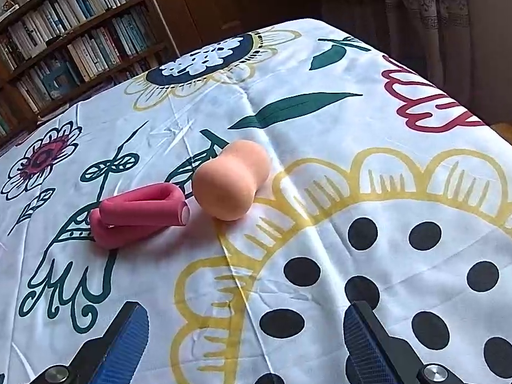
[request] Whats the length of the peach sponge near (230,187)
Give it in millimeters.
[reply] 52 mm
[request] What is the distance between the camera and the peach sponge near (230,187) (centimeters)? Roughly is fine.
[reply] 19 cm
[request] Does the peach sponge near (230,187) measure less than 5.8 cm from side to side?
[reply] Yes
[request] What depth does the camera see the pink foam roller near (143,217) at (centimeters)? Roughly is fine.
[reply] 20 cm
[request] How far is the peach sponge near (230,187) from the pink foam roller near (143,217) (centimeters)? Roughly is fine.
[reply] 6 cm
